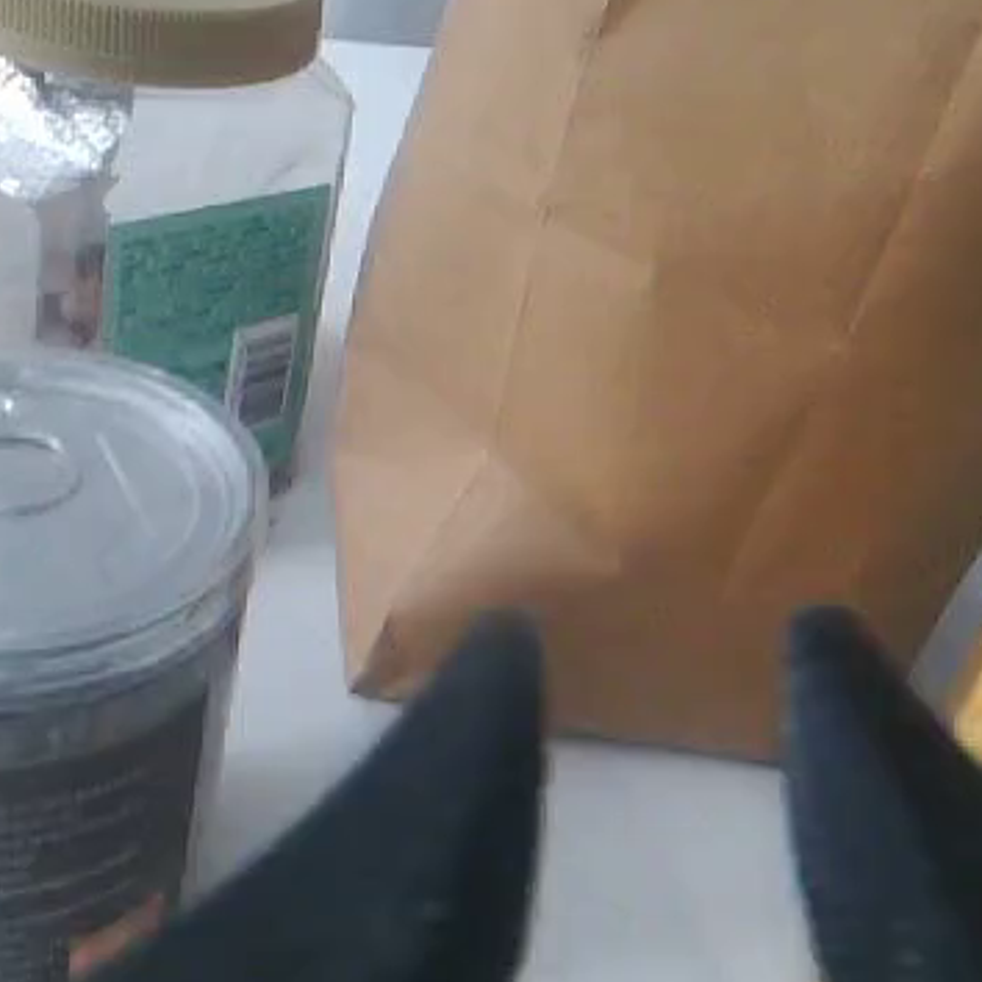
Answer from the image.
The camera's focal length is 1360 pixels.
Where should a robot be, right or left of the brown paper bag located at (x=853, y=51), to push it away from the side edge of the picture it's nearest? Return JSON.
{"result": "right"}
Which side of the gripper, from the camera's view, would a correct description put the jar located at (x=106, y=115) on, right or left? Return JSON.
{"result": "left"}
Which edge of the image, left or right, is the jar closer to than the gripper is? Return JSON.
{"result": "left"}
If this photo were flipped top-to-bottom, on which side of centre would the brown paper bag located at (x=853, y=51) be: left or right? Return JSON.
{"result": "right"}
